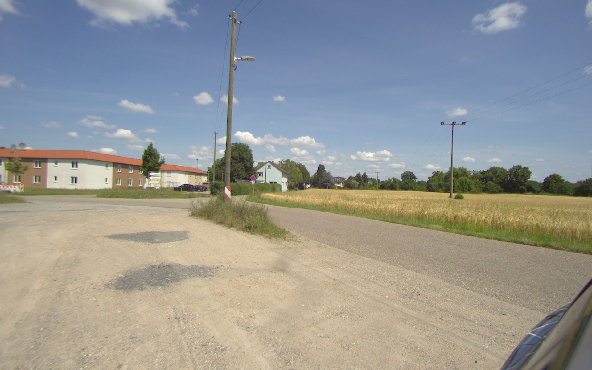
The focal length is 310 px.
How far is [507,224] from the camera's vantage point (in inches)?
394

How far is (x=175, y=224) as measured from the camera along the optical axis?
10562mm

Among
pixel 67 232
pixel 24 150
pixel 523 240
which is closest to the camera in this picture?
pixel 523 240

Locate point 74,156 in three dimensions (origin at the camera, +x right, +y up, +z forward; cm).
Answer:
(-4002, 437, 5623)

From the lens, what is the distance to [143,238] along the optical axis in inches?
312

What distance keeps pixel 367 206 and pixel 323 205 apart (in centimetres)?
302

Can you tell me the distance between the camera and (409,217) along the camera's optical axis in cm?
1267

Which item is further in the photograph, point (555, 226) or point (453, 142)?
point (453, 142)

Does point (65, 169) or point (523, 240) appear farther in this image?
point (65, 169)

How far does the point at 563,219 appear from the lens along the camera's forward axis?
896 centimetres

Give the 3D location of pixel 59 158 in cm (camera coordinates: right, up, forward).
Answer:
(-4262, 404, 5618)

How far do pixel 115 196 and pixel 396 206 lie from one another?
94.0 feet

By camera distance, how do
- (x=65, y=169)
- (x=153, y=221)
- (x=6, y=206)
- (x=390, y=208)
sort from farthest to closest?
(x=65, y=169) → (x=6, y=206) → (x=390, y=208) → (x=153, y=221)

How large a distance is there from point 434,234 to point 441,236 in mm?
475

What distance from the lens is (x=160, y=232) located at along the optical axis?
889 centimetres

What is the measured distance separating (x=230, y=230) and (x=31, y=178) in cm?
6627

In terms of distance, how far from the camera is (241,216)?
938cm

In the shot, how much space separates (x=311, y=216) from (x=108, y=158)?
64184 mm

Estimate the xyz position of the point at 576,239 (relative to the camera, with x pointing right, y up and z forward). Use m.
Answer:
(7.31, -1.43, 7.88)

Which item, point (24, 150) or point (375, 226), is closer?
point (375, 226)

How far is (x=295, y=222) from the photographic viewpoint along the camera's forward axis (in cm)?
1108

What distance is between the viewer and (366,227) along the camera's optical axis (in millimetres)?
9883

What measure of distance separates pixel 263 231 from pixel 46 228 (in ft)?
22.8
